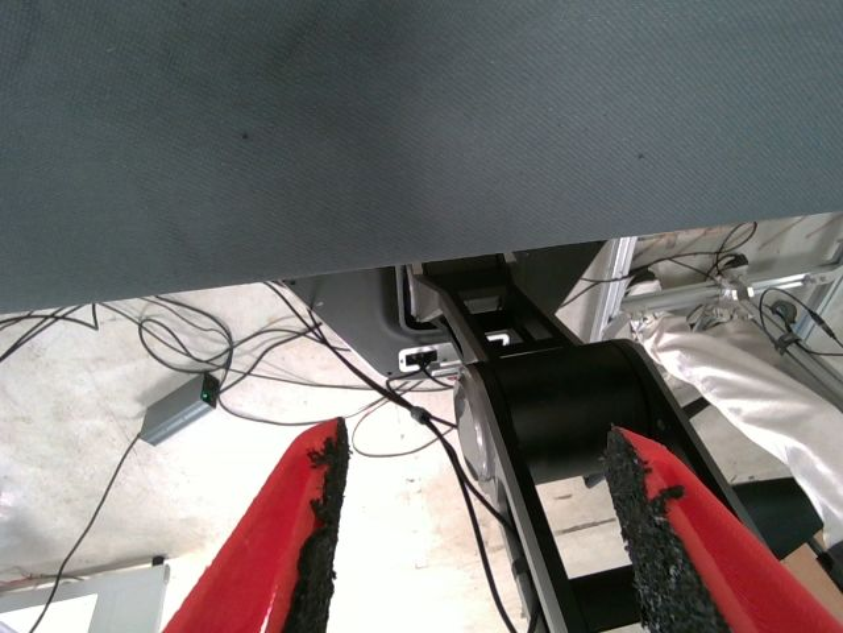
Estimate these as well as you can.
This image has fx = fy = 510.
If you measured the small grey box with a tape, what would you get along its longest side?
Around 0.24 m long.

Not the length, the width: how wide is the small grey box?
Approximately 0.09 m.

